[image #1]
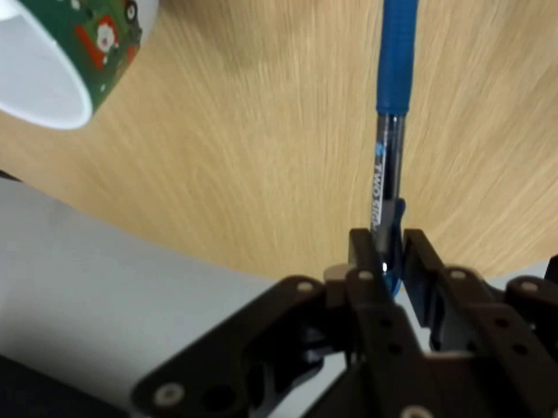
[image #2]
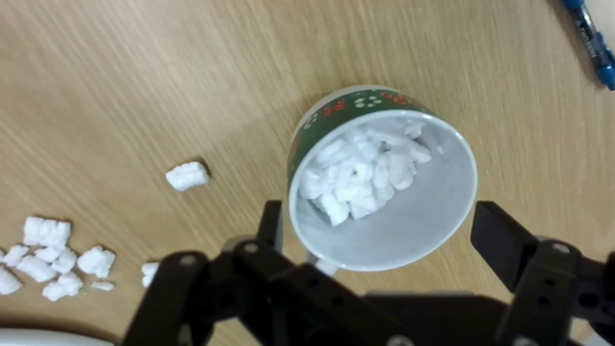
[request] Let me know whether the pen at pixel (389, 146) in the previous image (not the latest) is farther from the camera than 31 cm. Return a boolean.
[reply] false
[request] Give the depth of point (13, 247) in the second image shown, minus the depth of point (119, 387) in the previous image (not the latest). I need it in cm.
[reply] -101.9 cm
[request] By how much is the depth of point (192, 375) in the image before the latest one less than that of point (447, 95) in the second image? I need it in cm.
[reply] 20.2 cm
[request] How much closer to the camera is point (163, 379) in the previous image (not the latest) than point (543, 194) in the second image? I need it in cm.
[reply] 26.9 cm
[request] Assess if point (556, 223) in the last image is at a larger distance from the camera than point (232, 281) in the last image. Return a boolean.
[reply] true
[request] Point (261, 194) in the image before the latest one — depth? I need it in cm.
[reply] ~42.5 cm
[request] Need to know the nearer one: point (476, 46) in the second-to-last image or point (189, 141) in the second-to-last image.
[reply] point (476, 46) in the second-to-last image
